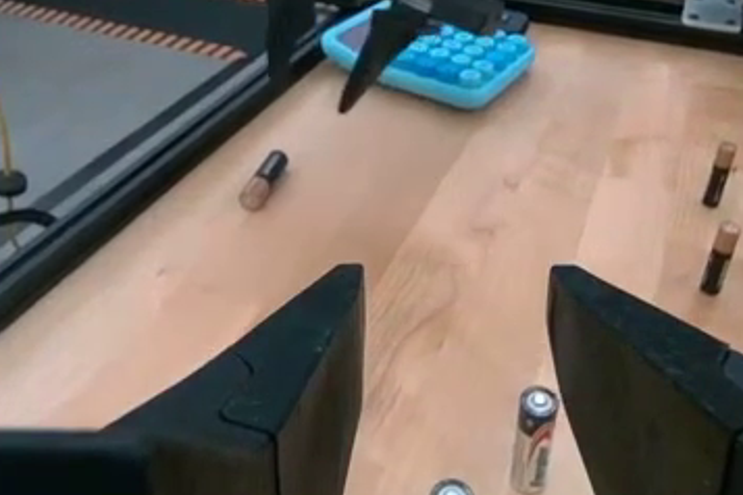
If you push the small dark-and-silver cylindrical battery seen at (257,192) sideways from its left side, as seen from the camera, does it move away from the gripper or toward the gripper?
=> toward the gripper
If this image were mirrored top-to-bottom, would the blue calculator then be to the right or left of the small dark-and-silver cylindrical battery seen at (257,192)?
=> right
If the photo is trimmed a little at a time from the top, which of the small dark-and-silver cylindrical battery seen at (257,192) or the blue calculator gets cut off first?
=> the blue calculator
